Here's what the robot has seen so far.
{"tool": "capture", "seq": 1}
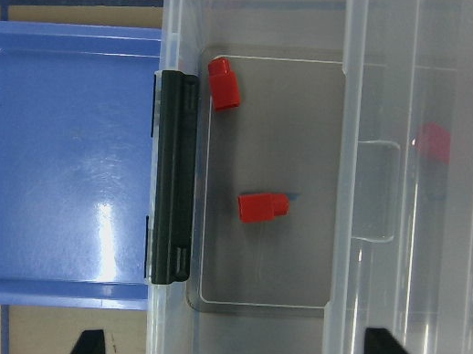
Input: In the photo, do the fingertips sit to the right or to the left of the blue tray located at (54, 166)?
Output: Right
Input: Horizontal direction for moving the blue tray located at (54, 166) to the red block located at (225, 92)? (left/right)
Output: Right
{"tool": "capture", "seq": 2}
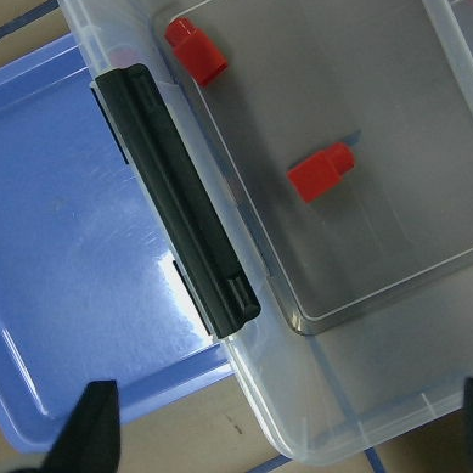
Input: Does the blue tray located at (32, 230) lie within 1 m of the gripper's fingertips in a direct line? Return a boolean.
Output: True
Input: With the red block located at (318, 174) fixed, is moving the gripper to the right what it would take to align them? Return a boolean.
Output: True
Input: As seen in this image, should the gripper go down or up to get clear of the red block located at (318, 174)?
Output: Down
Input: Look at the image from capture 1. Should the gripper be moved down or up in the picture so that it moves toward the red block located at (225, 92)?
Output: Up
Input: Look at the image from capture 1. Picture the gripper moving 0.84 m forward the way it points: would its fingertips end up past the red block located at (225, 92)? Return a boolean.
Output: True
